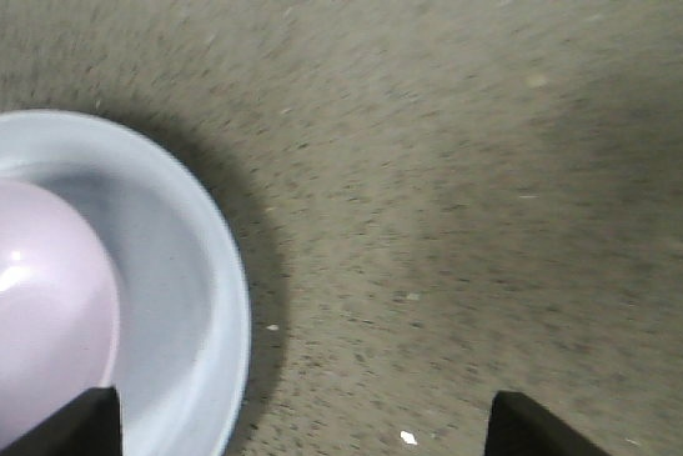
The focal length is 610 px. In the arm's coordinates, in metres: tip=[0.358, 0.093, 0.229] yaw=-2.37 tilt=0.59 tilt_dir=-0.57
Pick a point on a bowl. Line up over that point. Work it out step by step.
Bowl: at (14, 290)
Going straight down, the gripper lands at: (354, 418)
Offset right in the picture ≈ -0.162 m
Offset up in the picture ≈ 0.057 m
Picture right, in the arm's axes = (cos(yaw), sin(yaw)) = (cos(-2.37), sin(-2.37)) = (-0.717, -0.697)
Picture up, in the arm's axes = (-sin(yaw), cos(yaw)) = (0.697, -0.717)
Move = offset right * picture right + offset up * picture up = -0.162 * (-0.717, -0.697) + 0.057 * (0.697, -0.717) = (0.156, 0.072) m
Goal = tip + move = (0.358, 0.093) + (0.156, 0.072) = (0.514, 0.165) m
Distance to move = sqrt(0.156^2 + 0.072^2) = 0.172 m
Lined up already (within 0.02 m)? 0.172 >= 0.02, so no
